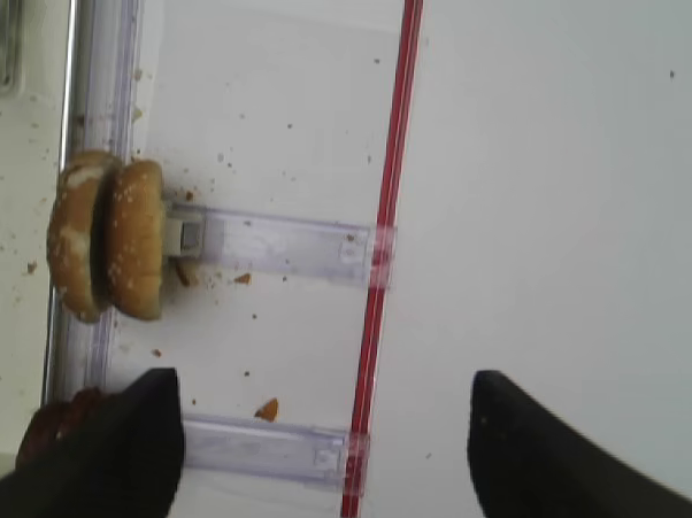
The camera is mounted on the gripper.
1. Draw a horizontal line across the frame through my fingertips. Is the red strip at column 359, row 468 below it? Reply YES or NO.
YES.
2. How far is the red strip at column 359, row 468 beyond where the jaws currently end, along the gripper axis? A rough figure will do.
Around 18 cm forward.
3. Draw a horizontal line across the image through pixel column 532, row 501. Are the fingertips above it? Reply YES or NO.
YES.
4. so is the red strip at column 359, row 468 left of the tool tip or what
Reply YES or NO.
NO
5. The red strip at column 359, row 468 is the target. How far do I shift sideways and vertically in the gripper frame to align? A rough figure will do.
The gripper should go 2 cm right and 18 cm down.
